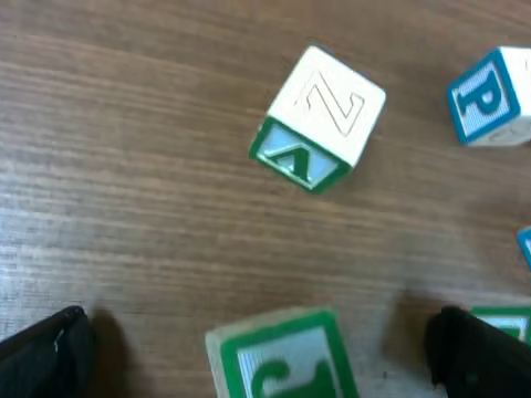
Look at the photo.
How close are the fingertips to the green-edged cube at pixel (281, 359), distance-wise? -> ~1.2 centimeters
